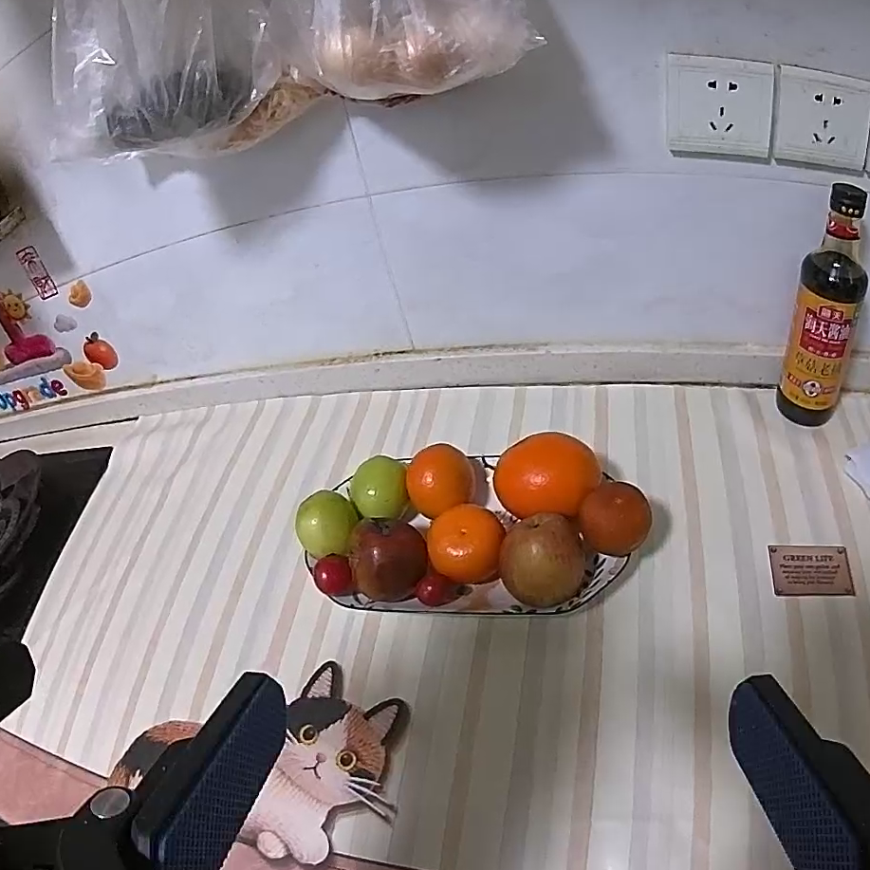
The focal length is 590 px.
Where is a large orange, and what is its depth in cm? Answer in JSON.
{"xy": [548, 470], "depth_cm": 44.3}
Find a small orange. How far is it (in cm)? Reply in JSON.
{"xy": [464, 538], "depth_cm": 44.1}
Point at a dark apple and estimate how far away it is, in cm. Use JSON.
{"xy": [391, 560], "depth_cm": 43.0}
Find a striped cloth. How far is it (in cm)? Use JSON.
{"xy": [564, 752], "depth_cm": 38.5}
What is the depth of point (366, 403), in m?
0.637
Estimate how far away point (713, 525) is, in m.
0.482
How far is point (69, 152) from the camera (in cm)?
28.3
